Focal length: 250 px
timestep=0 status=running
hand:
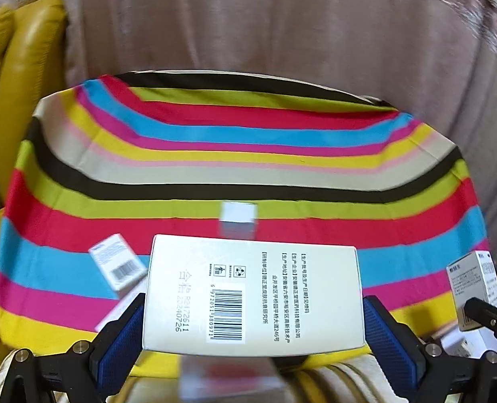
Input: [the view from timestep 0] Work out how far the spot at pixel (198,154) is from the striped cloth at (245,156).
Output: About 9.6 cm
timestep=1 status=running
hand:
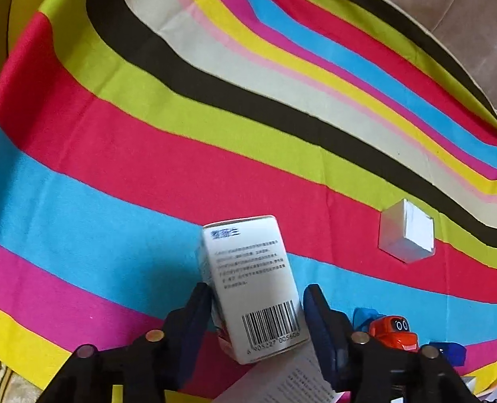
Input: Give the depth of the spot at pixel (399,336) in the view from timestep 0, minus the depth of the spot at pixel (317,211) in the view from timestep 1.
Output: -12.3 cm
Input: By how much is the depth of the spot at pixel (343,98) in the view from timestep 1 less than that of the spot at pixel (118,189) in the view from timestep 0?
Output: 8.5 cm
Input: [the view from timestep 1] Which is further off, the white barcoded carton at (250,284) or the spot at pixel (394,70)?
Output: The spot at pixel (394,70)
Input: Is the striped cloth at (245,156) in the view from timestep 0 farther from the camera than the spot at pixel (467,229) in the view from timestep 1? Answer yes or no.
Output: Yes
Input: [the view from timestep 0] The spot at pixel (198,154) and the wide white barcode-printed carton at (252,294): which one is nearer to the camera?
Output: The wide white barcode-printed carton at (252,294)
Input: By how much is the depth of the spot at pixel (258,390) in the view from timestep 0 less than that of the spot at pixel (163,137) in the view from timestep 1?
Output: 6.2 cm
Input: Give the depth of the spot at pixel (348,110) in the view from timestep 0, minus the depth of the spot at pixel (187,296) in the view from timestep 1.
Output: 48.4 cm
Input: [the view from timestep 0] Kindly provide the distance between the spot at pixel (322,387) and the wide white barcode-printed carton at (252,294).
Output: About 13.5 cm
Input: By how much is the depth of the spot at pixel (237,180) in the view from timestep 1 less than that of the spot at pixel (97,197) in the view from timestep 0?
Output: 16.5 cm
